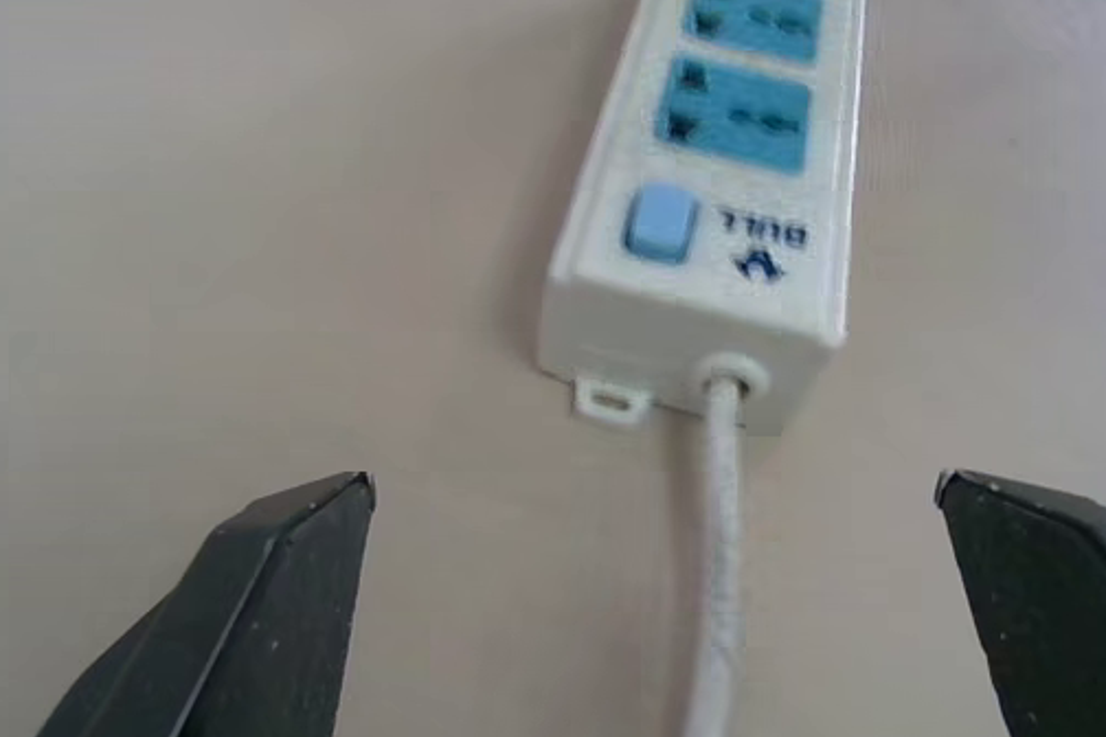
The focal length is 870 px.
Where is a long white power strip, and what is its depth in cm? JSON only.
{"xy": [698, 266], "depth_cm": 16.9}
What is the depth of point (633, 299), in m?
0.167
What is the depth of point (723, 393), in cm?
17.9
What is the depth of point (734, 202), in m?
0.179
